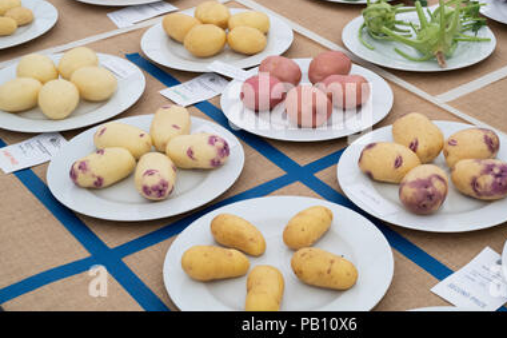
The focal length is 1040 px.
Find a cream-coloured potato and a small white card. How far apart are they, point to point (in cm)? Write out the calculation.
Cream-coloured potato: pixel (102, 169), depth: about 124.8 cm
Small white card: pixel (476, 283), depth: about 114.7 cm
Offset in the image plane: about 44.8 cm
Depth offset = 124.8 - 114.7 = 10.1 cm
Total distance = sqrt(offset in the image plane^2 + depth offset^2) = sqrt(44.8^2 + 10.1^2) = 45.9 cm
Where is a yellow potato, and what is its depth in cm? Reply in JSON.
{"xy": [214, 263], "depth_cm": 110.1}
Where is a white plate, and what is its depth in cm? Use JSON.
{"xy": [278, 254], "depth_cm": 116.5}
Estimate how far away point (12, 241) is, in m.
1.217
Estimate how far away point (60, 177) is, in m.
1.288
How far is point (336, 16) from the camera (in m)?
1.777
